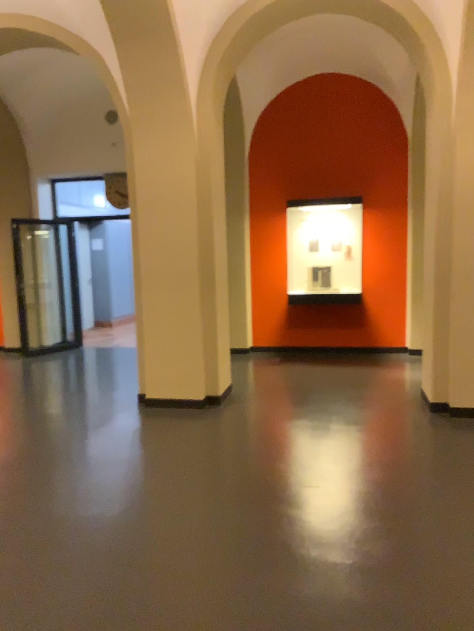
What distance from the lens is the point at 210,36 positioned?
4438mm

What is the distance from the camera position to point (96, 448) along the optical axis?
13.0ft

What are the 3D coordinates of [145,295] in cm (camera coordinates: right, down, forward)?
(-81, -12, 480)

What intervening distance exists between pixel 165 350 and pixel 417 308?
2298mm

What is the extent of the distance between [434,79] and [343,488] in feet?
10.7

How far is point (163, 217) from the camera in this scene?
475 cm

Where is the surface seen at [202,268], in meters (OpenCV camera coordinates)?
(-0.31, -0.37, 4.91)

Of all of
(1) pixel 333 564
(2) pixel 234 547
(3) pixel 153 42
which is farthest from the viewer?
(3) pixel 153 42

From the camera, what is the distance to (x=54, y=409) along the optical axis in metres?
4.91

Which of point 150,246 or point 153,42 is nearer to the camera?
point 153,42

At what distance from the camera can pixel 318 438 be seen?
403 cm

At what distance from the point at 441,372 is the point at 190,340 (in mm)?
2245

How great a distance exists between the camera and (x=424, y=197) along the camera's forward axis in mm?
4484

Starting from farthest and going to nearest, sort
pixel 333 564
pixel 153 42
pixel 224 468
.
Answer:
pixel 153 42 > pixel 224 468 > pixel 333 564

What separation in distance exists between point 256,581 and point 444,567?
33.8 inches

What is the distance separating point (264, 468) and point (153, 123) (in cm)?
299

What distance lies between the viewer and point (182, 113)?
4605 millimetres

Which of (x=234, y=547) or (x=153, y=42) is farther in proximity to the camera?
(x=153, y=42)

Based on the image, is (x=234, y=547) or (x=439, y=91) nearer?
(x=234, y=547)

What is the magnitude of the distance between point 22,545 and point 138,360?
7.75ft

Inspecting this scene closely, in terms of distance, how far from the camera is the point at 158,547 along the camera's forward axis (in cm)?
263

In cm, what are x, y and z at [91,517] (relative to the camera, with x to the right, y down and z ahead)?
(-80, 116, 294)

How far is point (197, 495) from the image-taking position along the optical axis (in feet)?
10.4
